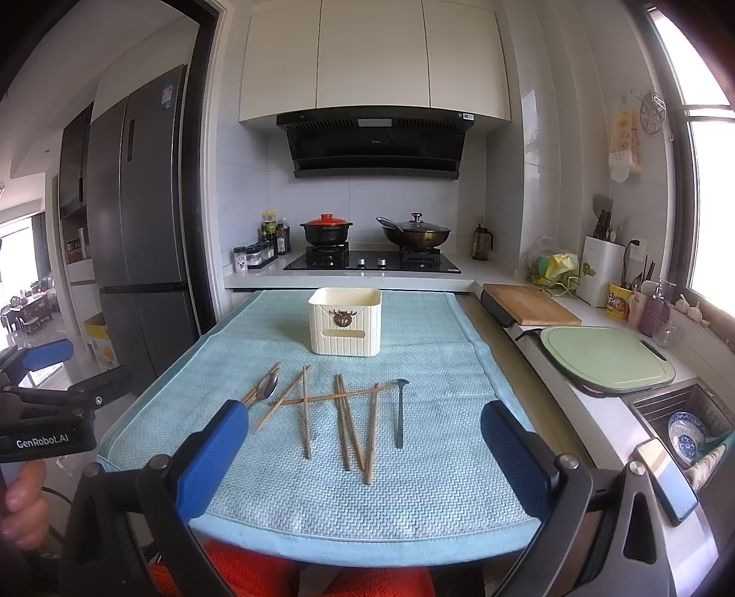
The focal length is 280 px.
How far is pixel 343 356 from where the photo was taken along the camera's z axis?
0.656 m

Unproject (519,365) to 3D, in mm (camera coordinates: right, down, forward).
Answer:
(375, 115, 598)

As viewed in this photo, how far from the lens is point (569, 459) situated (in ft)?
0.206

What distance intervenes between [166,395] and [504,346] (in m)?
0.828

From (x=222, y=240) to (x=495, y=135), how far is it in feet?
4.750

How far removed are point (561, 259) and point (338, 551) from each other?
108.3 centimetres

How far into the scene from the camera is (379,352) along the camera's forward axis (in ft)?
2.218

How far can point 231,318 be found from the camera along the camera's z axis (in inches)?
33.88

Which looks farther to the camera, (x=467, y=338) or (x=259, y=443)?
(x=467, y=338)

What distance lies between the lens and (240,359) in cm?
63.2

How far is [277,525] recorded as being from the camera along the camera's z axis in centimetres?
27.2

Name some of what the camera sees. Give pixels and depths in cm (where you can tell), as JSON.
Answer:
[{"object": "metal spoon", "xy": [267, 387], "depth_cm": 51.2}, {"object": "cream ribbed utensil holder", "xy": [345, 327], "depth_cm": 62.7}, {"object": "sink", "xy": [703, 405]}, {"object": "green board", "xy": [606, 356]}, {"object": "dark-handled small spoon", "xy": [399, 416], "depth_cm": 46.0}, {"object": "wooden board", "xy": [528, 306], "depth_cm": 73.1}]

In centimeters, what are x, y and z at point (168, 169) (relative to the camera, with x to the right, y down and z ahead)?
(-83.5, -63.6, 87.2)

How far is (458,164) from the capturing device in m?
1.278

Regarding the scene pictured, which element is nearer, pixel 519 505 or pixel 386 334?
pixel 519 505

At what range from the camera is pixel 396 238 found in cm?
122.9

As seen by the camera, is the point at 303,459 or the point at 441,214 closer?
the point at 303,459

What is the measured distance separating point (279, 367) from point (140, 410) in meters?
0.339
